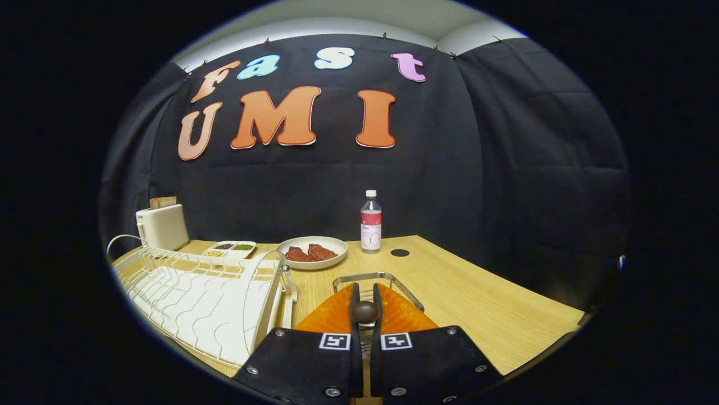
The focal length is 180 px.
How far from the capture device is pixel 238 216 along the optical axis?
58.0cm

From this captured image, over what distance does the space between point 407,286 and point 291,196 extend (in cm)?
50.6

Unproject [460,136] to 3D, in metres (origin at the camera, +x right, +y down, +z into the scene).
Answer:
(0.418, -0.366, 0.670)

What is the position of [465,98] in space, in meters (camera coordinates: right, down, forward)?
(0.496, -0.628, 0.637)

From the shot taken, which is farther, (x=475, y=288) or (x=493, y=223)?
(x=493, y=223)

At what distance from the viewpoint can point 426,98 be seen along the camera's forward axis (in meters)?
0.65

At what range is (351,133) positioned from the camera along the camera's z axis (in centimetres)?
62.2

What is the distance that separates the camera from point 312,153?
60.6 cm

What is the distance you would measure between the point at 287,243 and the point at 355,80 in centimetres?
76.8

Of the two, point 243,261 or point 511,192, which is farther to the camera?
point 511,192

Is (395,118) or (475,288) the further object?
(395,118)

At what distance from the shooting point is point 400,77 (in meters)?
0.62

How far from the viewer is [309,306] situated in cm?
23.5

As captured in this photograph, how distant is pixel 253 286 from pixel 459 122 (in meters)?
0.96

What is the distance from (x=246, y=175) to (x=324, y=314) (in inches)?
26.16

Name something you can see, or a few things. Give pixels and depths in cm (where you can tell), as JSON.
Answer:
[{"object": "orange plate", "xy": [401, 315], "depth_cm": 9.2}, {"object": "bottle", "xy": [371, 222], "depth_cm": 47.8}, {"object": "wire basket", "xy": [377, 277]}, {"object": "white rack", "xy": [196, 292]}, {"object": "table", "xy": [483, 304], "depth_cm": 20.2}]

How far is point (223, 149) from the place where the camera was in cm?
52.8

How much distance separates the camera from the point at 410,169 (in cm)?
68.4
